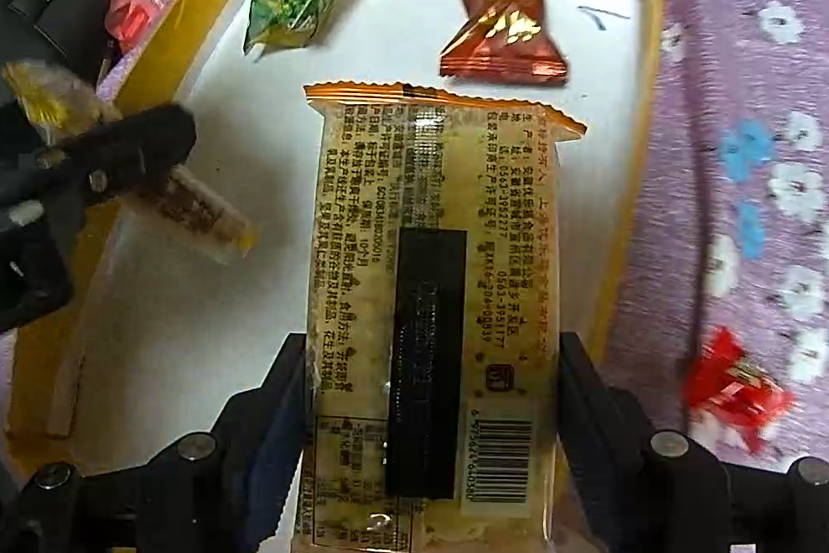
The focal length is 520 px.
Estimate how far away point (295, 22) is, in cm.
22.0
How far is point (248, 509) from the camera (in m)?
0.07
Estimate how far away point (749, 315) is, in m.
0.16
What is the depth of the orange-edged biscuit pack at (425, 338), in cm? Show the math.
Actual span ≈ 5.4 cm
Edges: (306, 333), (558, 344)
Span in the image = √((558 − 306)² + (344 − 333)²) = 252 px
Distance = focal length × actual span / span in the image = 520 × 5.4 / 252 = 11.1 cm
